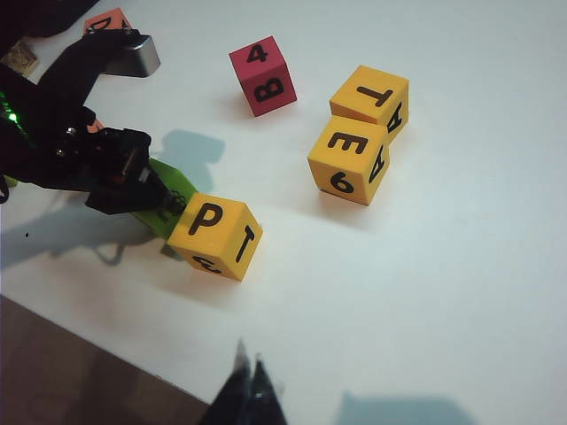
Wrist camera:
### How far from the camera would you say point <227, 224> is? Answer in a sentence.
In this image, the depth of point <227, 224> is roughly 315 mm.

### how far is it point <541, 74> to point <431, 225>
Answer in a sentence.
The segment joining point <541, 74> and point <431, 225> has a length of 193 mm.

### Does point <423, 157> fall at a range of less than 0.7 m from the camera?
yes

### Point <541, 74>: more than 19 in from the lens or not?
no

